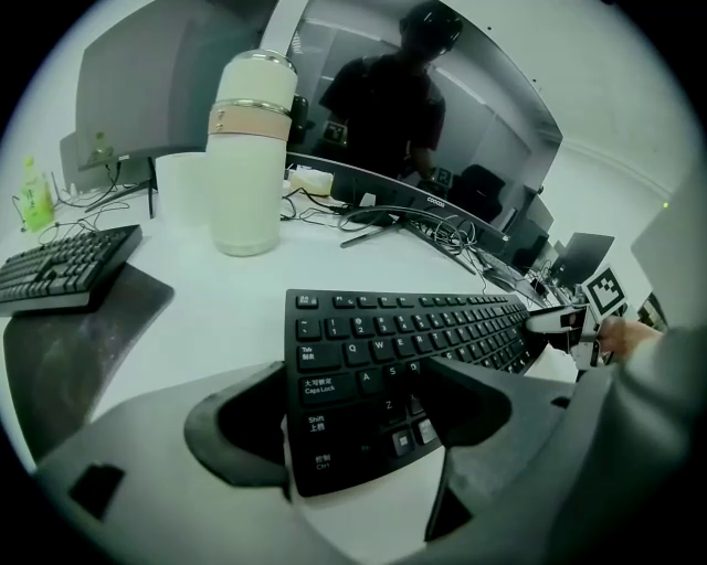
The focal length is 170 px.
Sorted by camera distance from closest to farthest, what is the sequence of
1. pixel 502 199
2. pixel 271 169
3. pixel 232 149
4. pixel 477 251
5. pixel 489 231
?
pixel 232 149 → pixel 271 169 → pixel 502 199 → pixel 489 231 → pixel 477 251

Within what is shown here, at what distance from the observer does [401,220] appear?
388mm

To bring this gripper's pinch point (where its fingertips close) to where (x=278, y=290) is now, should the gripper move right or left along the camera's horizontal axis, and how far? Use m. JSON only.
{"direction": "left", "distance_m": 0.083}

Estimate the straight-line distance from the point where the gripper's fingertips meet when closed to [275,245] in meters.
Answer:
0.181

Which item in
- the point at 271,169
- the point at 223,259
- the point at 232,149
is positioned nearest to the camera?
the point at 232,149

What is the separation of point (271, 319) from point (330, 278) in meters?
0.084

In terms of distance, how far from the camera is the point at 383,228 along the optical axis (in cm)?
32.5

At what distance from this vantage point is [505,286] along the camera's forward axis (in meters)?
0.346

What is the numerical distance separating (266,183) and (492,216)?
1.516ft

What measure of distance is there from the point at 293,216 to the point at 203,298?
0.713 feet

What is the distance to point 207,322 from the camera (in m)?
0.107

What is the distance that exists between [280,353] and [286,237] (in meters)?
0.175

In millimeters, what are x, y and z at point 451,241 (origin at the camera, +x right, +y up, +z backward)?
(331, 136, -518)

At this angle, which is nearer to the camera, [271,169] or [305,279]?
[271,169]

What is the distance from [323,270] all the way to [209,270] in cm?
12.9

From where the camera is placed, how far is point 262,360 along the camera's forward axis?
105 mm

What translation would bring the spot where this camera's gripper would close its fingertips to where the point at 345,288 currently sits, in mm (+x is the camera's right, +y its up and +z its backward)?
(-19, 45, -80)

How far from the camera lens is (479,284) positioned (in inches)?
12.92

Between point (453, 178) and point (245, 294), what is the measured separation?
0.371 m

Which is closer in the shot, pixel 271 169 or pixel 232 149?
pixel 232 149

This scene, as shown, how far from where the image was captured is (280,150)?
12.7 cm

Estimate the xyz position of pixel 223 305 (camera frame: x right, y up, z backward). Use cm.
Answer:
(-11.5, -2.1, -12.4)

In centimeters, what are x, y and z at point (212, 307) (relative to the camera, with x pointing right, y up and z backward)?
(-12.3, -2.3, -11.8)

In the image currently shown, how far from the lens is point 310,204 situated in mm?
372

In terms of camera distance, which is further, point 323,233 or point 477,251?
point 477,251

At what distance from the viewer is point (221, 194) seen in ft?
0.393
